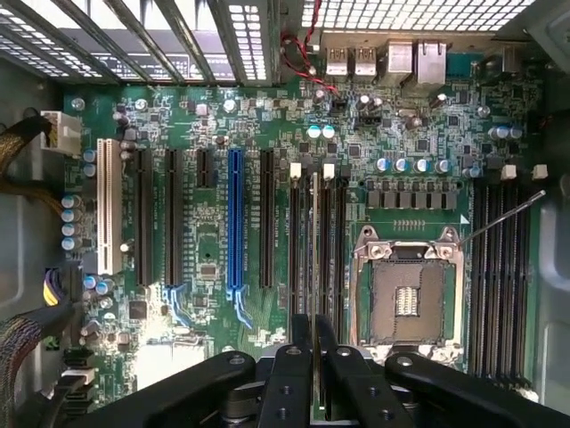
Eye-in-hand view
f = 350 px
Prompt: What's the camera depth reading for the point at (x=556, y=48)?
A) 36.1 cm B) 17.9 cm
Response: B

Prompt: How much distance separates the camera from the point at (x=201, y=116)?
A) 11.5 cm B) 2.8 cm C) 5.7 cm D) 23.2 cm
Response: D

Prompt: From the point at (x=337, y=119), how far is the point at (x=105, y=259)?
A) 30.0 cm B) 17.5 cm
Response: B

